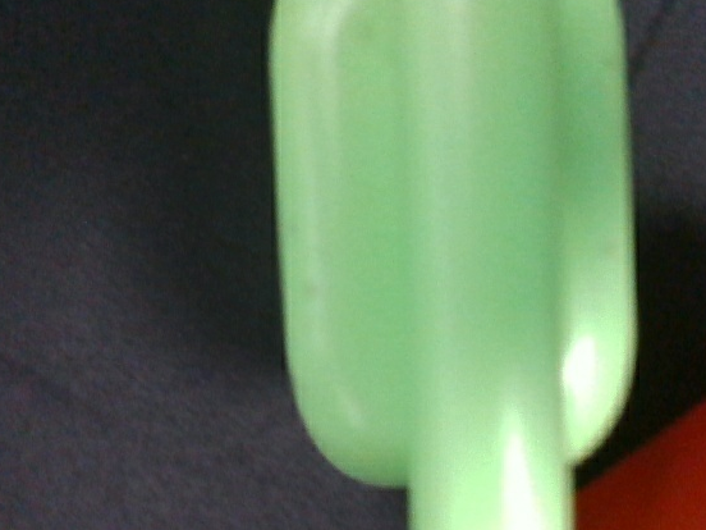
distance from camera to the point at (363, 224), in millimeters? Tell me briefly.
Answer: From the viewpoint of this photo, the point at (363, 224) is 121 mm away.
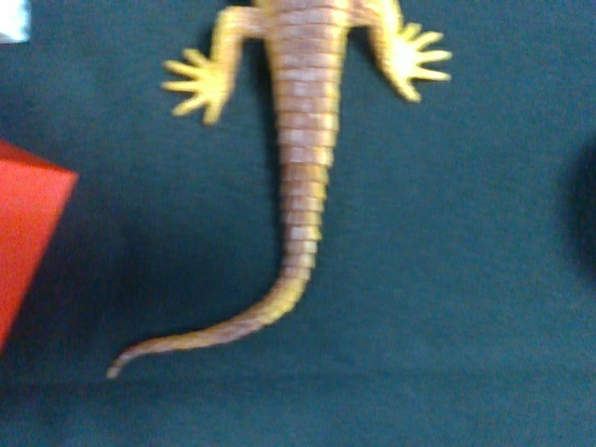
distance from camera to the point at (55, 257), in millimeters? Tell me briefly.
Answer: From the viewpoint of this photo, the point at (55, 257) is 217 mm away.
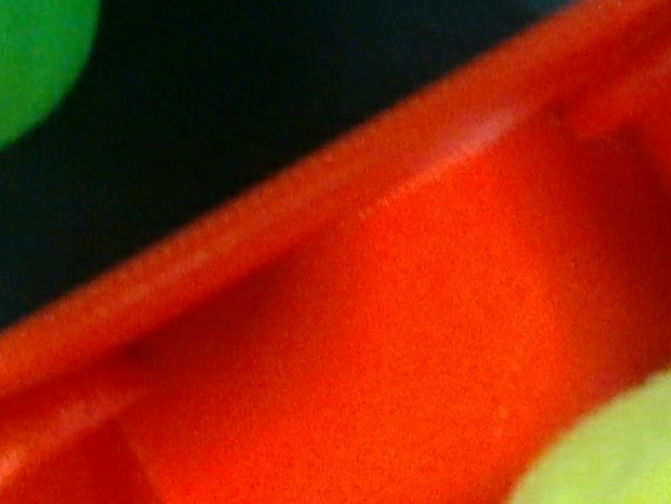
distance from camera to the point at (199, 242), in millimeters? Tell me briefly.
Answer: From the viewpoint of this photo, the point at (199, 242) is 101 mm away.
